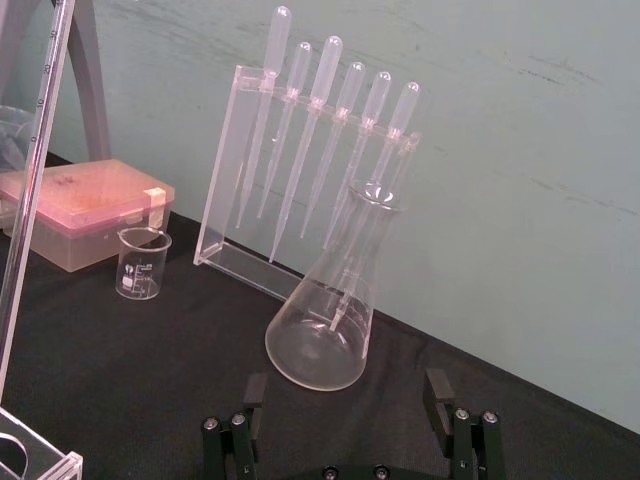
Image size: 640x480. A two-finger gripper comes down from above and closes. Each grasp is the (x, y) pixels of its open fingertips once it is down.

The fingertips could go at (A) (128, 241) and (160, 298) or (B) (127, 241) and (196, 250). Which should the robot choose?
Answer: A

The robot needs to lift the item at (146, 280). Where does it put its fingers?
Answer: [[100, 263], [179, 271]]

